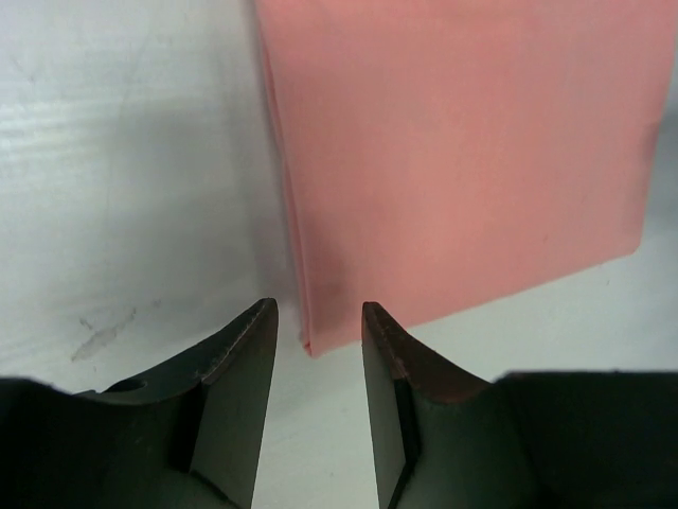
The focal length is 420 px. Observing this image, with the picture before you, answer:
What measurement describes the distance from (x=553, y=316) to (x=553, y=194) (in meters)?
0.083

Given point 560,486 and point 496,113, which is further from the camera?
point 496,113

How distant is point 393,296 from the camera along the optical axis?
204 mm

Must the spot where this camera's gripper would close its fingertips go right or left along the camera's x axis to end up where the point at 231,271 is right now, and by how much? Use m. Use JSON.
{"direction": "left", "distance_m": 0.038}

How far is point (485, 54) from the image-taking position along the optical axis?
7.36 inches

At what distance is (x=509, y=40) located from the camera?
19.0cm

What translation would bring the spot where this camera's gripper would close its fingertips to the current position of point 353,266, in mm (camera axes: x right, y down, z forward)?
(14, -14, 39)

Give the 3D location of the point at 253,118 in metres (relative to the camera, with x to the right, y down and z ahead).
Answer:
(-0.031, -0.055, 0.160)

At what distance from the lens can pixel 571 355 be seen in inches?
11.20

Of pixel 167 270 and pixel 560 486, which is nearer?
pixel 560 486

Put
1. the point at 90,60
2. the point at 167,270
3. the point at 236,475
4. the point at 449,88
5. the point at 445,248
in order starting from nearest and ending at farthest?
1. the point at 236,475
2. the point at 90,60
3. the point at 167,270
4. the point at 449,88
5. the point at 445,248

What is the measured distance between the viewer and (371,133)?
174 mm

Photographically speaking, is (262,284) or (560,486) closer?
(560,486)

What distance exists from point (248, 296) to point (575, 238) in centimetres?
20.0

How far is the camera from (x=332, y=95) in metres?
0.163

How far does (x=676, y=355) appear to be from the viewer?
34.6 centimetres

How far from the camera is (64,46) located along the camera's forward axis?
13.1 centimetres

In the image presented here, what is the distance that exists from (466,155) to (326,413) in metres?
0.146

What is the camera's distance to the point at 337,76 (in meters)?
0.162

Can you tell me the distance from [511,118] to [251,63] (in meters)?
0.127

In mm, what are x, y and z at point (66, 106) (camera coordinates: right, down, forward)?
(-89, -51, 136)

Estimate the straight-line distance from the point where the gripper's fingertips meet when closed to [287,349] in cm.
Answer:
5.4

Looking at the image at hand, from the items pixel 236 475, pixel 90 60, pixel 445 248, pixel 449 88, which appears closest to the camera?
pixel 236 475

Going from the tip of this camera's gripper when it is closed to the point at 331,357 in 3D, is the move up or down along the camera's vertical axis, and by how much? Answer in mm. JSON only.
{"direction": "down", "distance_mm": 31}

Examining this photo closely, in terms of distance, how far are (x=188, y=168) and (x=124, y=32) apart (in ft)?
0.157

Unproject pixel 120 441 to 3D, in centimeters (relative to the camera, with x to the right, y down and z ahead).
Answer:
(-2.3, 2.0, 4.5)

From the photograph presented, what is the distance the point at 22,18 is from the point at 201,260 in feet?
0.310
